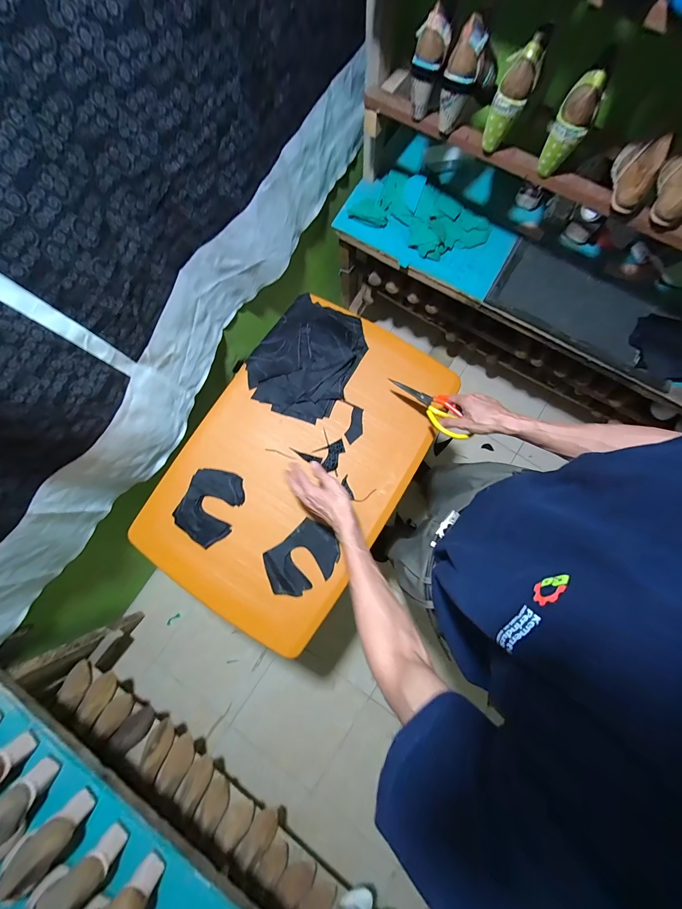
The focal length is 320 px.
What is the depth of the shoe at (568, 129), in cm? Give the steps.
Edges: (600, 68), (544, 178)
True size parallel to the image plane ≈ 24.6 cm
Size in pixels = √((600 − 544)² + (178 − 68)²) = 123 px
Distance from the camera = focal length × true size ÷ size in pixels = 320 × 24.6 ÷ 123 = 64.0 cm
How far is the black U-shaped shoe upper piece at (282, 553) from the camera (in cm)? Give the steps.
Edges: (270, 587), (334, 534)
True size parallel to the image plane ≈ 18.0 cm
Size in pixels = √((334 − 270)² + (587 − 534)²) = 83 px
Distance from the camera = focal length × true size ÷ size in pixels = 320 × 18.0 ÷ 83 = 69.4 cm
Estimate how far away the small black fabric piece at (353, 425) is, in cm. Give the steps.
Edges: (360, 407), (350, 445)
True size parallel to the image plane ≈ 9.4 cm
Size in pixels = √((360 − 350)² + (445 − 407)²) = 39 px
Distance from the camera = focal length × true size ÷ size in pixels = 320 × 9.4 ÷ 39 = 77.1 cm
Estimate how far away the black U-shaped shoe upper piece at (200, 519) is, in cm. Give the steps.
Edges: (233, 473), (195, 542)
True size parallel to the image plane ≈ 18.0 cm
Size in pixels = √((233 − 195)² + (542 − 473)²) = 79 px
Distance from the camera = focal length × true size ÷ size in pixels = 320 × 18.0 ÷ 79 = 72.9 cm
